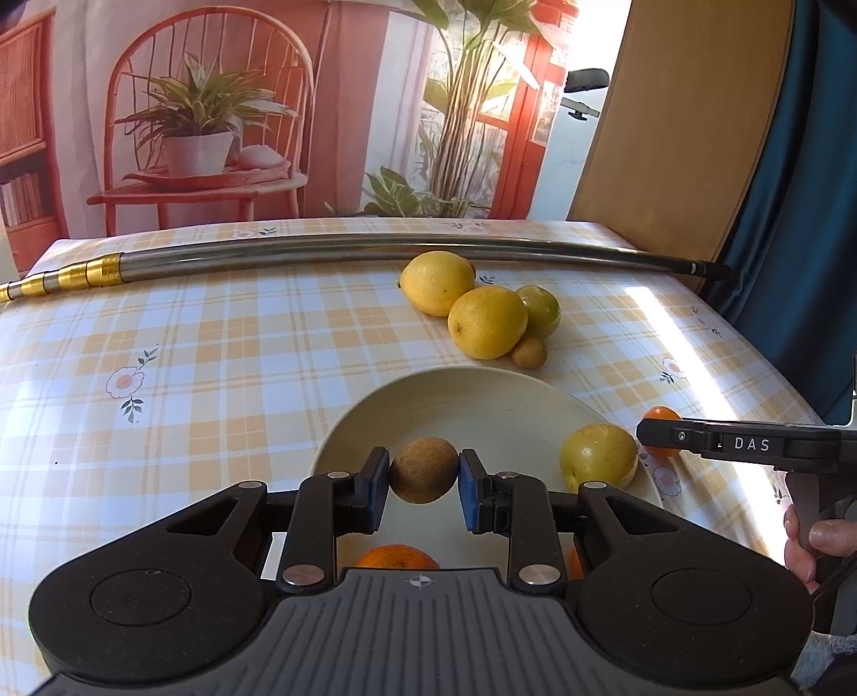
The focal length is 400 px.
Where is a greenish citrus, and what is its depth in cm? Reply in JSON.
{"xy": [540, 309], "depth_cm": 30.9}
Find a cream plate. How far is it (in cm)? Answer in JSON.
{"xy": [482, 401], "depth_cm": 23.2}
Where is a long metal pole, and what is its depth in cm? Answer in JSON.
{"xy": [374, 249], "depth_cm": 37.0}
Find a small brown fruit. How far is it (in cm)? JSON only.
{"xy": [423, 455], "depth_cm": 12.9}
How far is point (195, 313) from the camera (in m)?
0.282
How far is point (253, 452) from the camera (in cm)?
20.6
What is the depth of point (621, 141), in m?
0.584
